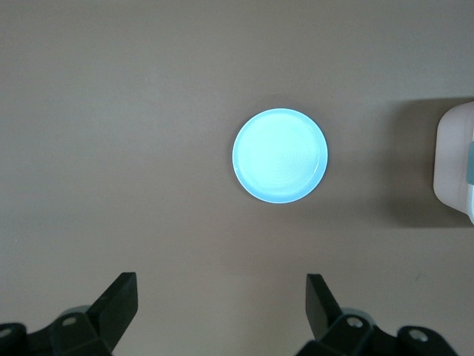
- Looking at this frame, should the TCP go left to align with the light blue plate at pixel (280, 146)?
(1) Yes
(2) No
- (2)
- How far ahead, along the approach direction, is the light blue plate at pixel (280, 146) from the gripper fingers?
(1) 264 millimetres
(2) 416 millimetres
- (2)
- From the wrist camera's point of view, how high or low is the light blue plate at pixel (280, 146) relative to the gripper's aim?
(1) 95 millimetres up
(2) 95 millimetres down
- (1)
